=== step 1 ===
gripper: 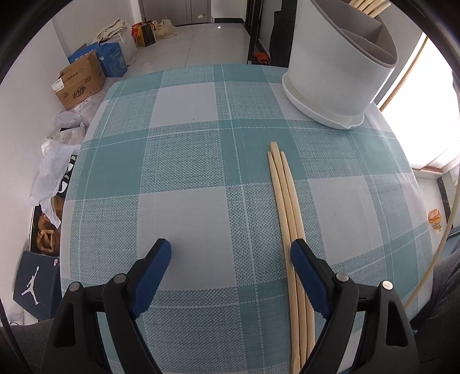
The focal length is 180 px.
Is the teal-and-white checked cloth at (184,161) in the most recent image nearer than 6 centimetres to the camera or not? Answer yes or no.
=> No
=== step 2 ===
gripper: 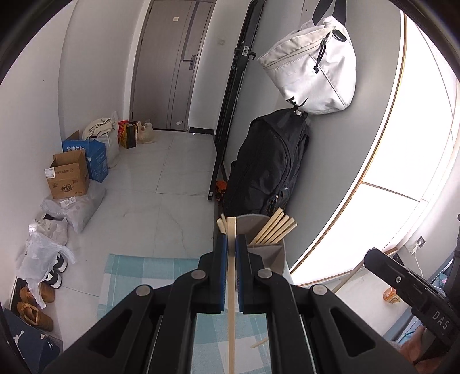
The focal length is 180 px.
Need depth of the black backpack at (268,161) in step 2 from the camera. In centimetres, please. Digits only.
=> 45.4
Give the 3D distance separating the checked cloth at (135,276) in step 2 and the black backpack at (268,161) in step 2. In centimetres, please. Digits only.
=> 42.4
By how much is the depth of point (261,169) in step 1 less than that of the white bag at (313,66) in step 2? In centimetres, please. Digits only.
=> 9.8
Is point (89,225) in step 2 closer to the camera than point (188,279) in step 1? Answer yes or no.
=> No
